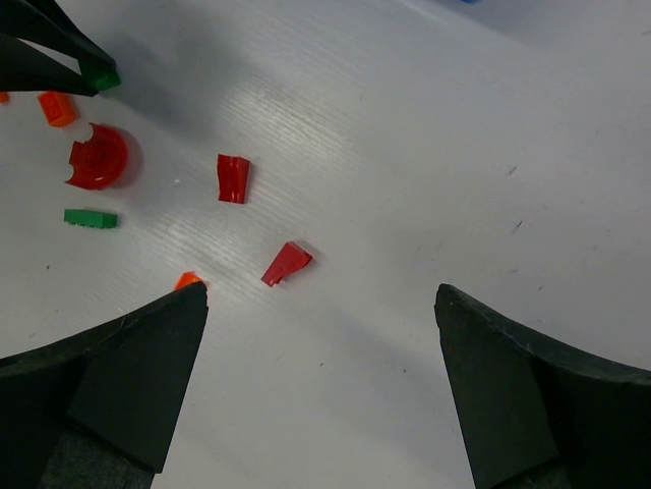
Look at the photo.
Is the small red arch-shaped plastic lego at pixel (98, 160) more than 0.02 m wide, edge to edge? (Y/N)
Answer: Y.
